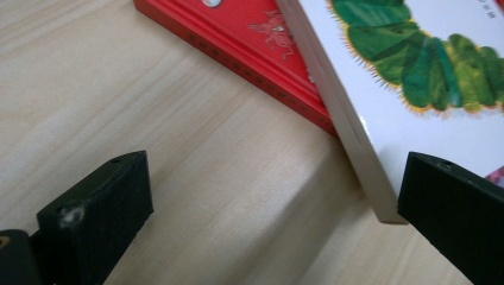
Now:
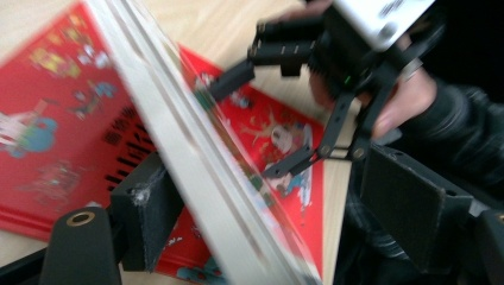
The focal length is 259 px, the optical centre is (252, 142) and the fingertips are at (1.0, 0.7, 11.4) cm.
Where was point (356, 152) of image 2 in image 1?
out of view
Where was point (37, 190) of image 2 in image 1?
[266, 33]
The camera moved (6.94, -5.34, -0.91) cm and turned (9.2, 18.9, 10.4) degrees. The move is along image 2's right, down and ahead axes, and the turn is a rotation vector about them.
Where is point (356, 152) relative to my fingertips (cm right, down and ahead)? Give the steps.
In image 1: out of view, so can't triangulate
Estimated depth ≈ 17.9 cm
Right of the camera = (x − centre x) × depth / focal length = (356 − 252) × 17.9 / 259 = 7.2 cm
Down from the camera = (y − centre y) × depth / focal length = (152 − 142) × 17.9 / 259 = 0.7 cm
From the fingertips = (right, down, depth) − fingertips = (7.2, 0.7, 17.9) − (1.0, 0.7, 11.4) = (6.2, 0.0, 6.5) cm
Between the fingers? no
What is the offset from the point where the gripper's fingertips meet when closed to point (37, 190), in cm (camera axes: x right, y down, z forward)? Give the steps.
In image 1: (266, 33)
Lens distortion: small
With the camera's turn undone = (266, 33) rotated by (-9.2, -18.9, -10.4) degrees = (164, 82)
Disparity in x = 164 − 37 = 127 px
Pixels from centre = 164 − 252 = -88 px
Depth = (focal length × move right − pixels from centre × move ahead) / disparity = (259 × 6.94 − (-88) × (-0.91)) / 127 = (1797.46 − 80.08) / 127 = 1717.38 / 127 = 13.5 cm
Right of the camera = (x − centre x) × depth / focal length = (37 − 252) × 13.5 / 259 = -11.2 cm
Down from the camera = (y − centre y) × depth / focal length = (190 − 142) × 13.5 / 259 = 2.5 cm
From the fingertips = (right, down, depth) − fingertips = (-11.2, 2.5, 13.5) − (1.0, 0.7, 11.4) = (-12.2, 1.8, 2.1) cm
Between the fingers? no
